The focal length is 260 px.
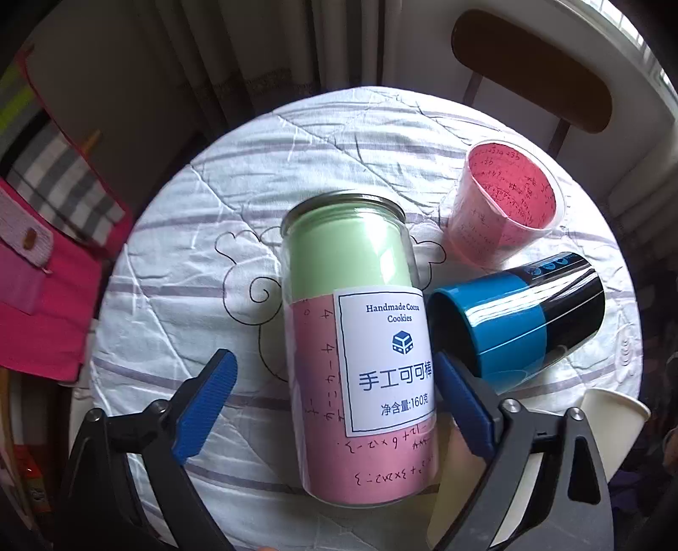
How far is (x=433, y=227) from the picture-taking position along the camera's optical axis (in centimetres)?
17.0

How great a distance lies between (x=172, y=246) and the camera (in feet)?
0.58

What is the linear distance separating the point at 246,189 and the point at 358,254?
13.1 cm

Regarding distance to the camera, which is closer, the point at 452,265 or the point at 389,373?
the point at 389,373

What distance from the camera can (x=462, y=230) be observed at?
0.14 meters

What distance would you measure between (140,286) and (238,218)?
3.88 inches

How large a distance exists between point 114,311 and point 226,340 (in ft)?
0.39

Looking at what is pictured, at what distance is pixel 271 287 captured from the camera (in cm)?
16.1

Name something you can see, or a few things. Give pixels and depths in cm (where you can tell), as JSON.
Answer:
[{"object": "round table", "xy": [177, 271], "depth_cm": 16.9}, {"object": "pink cup", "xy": [504, 211]}]

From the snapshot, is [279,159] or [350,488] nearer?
[350,488]

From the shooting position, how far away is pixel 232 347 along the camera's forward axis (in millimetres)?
151

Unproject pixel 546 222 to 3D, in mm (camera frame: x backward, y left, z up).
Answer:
(-108, -119, 32)

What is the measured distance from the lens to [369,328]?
90mm

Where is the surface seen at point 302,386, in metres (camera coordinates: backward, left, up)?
(-0.095, 0.012, -0.041)

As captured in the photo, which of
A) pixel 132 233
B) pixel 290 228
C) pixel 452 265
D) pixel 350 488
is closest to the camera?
pixel 350 488

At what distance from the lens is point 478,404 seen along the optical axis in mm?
71

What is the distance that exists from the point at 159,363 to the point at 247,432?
0.08m

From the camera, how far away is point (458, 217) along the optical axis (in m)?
0.14
